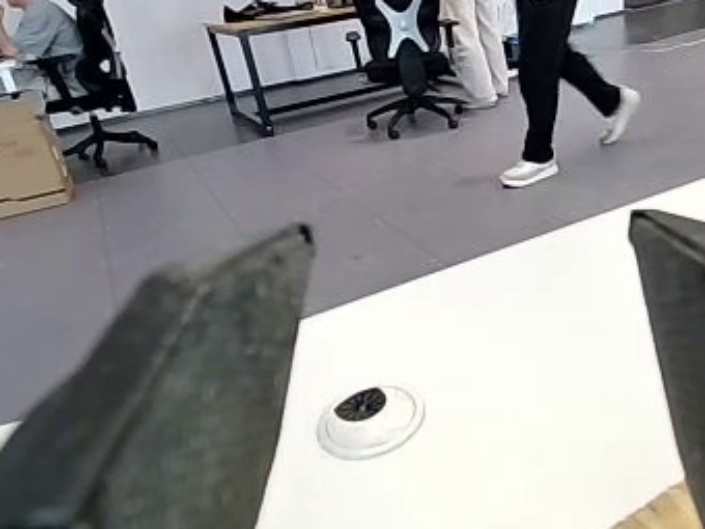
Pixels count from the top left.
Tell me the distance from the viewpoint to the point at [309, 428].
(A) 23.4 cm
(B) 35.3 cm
B
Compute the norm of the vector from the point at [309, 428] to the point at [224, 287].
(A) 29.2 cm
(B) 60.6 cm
A
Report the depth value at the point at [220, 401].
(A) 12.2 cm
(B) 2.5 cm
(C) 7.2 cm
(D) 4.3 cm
C
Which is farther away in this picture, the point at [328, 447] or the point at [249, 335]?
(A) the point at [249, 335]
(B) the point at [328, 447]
B
